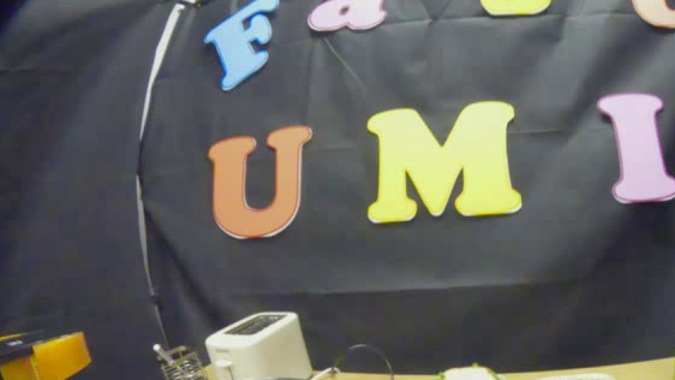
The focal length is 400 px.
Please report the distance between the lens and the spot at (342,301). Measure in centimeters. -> 90.9
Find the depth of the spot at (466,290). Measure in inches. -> 31.6
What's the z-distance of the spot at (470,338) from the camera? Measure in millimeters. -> 781
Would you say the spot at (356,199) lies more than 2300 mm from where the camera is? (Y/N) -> N
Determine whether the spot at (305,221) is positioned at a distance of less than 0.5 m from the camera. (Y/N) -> N
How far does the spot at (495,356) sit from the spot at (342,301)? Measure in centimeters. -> 39.8
